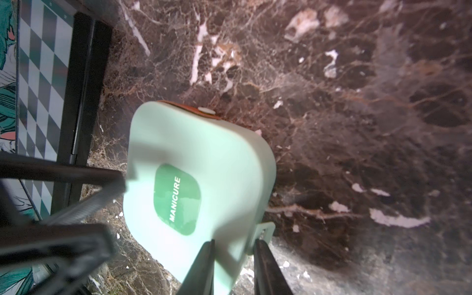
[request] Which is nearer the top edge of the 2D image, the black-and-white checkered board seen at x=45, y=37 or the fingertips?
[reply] the black-and-white checkered board seen at x=45, y=37
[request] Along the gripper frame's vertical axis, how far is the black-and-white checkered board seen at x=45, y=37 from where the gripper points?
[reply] 11.0 cm up
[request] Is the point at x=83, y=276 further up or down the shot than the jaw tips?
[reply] down
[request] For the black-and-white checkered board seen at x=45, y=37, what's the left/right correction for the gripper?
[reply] 19.4 cm to the left
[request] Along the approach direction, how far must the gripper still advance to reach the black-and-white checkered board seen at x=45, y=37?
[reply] 13.5 cm
